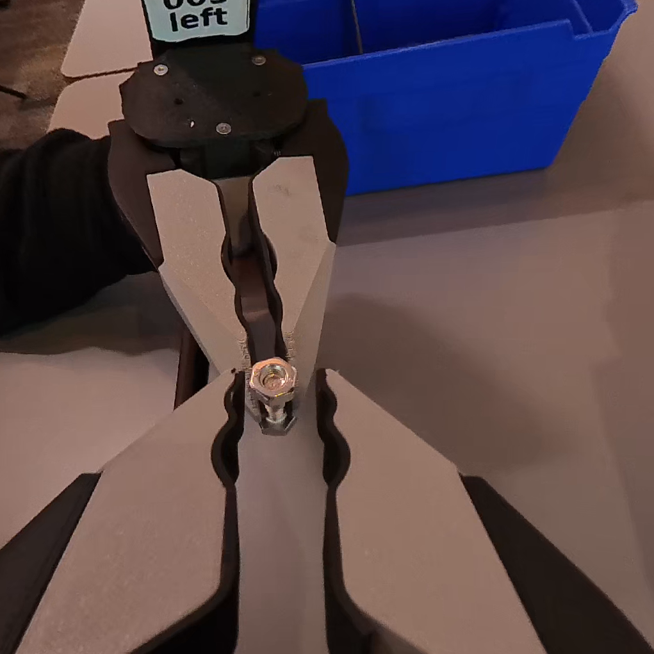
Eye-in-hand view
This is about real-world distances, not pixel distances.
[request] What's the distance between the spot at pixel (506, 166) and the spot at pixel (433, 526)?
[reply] ~374 mm.
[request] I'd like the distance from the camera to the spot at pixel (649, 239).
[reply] ~369 mm.
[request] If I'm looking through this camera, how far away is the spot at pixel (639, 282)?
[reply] ~347 mm.
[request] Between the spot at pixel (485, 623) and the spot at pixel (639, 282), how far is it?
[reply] ~335 mm.
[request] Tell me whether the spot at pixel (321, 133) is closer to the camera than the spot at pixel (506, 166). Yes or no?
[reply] Yes.
